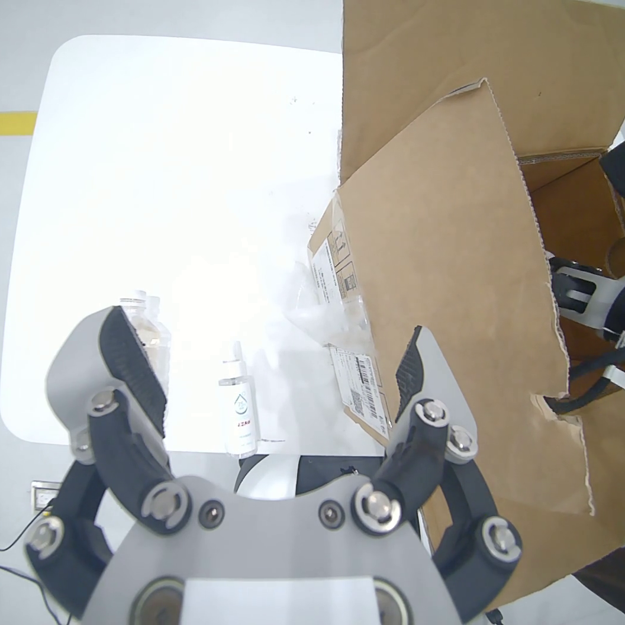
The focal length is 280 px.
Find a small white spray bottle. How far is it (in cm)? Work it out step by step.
Position in the image: (237, 402)
Edge pixels: (228, 344), (245, 458)
Apparent size = √((245 - 228)² + (458 - 344)²) = 115 px
Actual size ≈ 13.7 cm
Distance from the camera = focal length · actual size / apparent size = 280 · 13.7 / 115 = 33.4 cm
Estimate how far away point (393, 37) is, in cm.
17.1
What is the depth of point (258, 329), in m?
0.382
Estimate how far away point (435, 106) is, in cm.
16.2
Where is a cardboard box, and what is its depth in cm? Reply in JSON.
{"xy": [429, 228], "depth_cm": 17.7}
